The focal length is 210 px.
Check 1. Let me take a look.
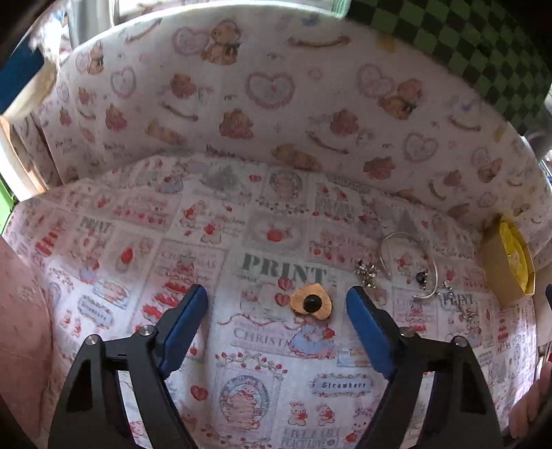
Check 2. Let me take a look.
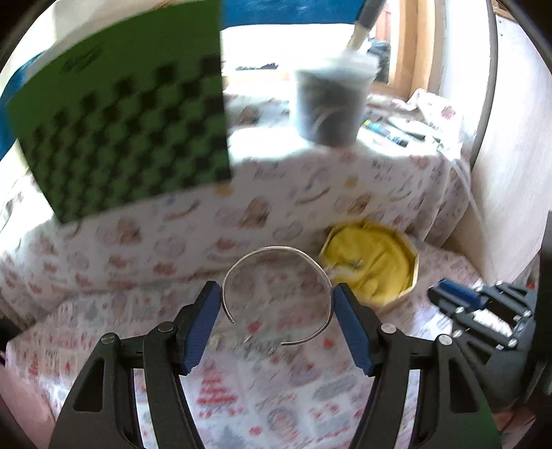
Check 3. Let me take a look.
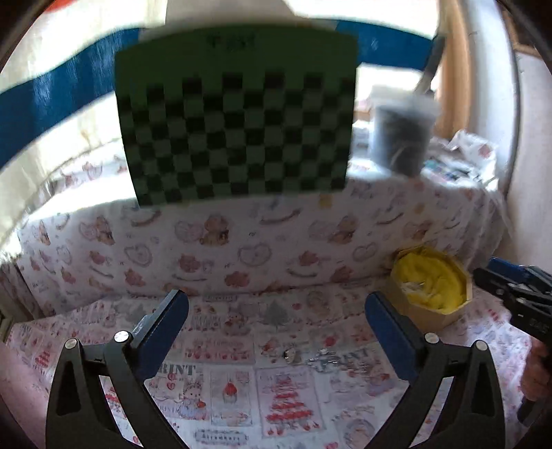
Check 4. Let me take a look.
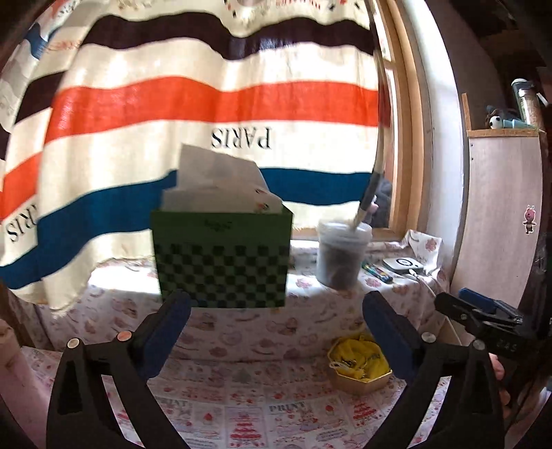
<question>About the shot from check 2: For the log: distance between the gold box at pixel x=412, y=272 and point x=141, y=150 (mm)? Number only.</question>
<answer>287</answer>
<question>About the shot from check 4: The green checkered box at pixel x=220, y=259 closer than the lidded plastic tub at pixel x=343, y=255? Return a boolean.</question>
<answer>True</answer>
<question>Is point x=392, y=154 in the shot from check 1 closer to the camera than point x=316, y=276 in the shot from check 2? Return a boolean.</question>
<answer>True</answer>
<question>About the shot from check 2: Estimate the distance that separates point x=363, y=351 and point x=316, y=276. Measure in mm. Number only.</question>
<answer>189</answer>
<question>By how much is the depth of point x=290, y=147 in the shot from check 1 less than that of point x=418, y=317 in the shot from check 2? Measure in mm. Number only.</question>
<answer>30</answer>
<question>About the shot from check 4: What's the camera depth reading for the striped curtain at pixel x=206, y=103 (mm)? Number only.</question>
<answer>285</answer>
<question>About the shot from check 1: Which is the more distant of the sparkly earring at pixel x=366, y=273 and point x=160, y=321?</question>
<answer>sparkly earring at pixel x=366, y=273</answer>
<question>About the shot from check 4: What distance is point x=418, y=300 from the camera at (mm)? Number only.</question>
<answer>352</answer>
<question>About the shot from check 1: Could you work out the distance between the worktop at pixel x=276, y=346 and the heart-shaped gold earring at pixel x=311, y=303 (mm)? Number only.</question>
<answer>32</answer>
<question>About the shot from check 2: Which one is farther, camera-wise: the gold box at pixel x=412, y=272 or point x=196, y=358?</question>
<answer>gold box at pixel x=412, y=272</answer>
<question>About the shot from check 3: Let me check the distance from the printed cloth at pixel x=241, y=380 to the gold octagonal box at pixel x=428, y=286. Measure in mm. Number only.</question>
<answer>251</answer>
